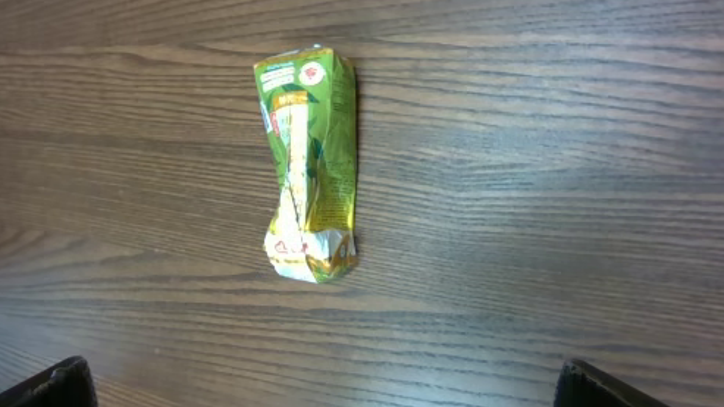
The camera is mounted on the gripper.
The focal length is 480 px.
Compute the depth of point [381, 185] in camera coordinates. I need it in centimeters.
30.9 cm
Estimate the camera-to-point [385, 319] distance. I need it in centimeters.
31.3 cm
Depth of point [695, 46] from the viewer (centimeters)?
25.3 cm
